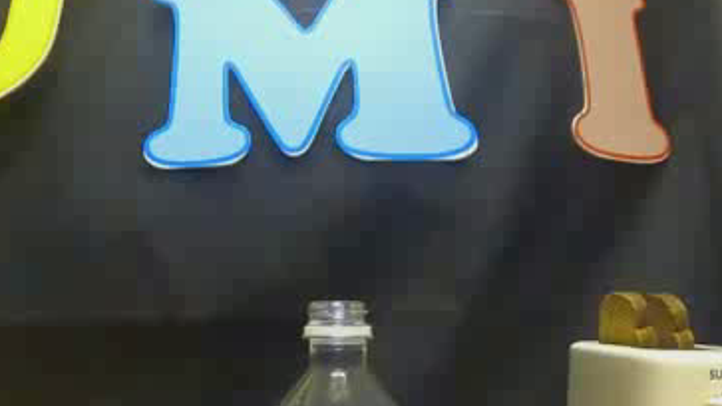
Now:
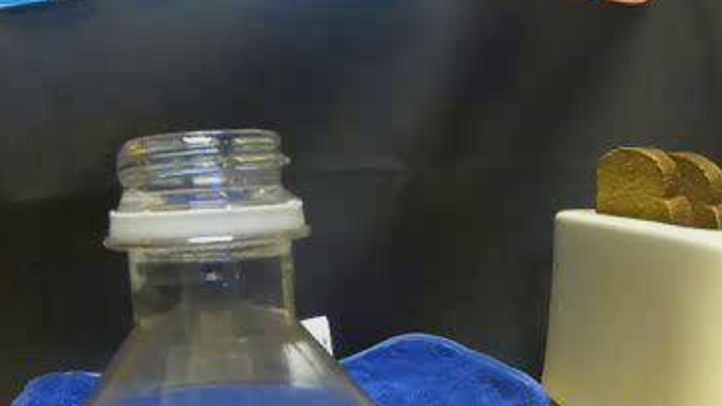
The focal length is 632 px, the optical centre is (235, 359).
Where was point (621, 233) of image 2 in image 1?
[607, 356]
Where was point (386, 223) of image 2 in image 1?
[450, 352]
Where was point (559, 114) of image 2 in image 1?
[583, 262]
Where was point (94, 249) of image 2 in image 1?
[235, 356]
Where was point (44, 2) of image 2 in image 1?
[208, 168]
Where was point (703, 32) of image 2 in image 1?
[712, 177]
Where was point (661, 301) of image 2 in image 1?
[624, 400]
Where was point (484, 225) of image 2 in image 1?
[522, 355]
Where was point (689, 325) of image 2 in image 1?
out of view
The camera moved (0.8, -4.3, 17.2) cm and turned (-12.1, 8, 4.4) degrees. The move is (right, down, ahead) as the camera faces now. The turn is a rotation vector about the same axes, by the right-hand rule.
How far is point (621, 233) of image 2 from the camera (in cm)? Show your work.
Same point in image 1: (607, 356)
Lens distortion: too large to triangulate
Estimated depth ≈ 32.8 cm
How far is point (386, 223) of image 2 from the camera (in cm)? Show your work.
Same point in image 1: (450, 352)
Lens distortion: too large to triangulate
Estimated depth ≈ 45.4 cm
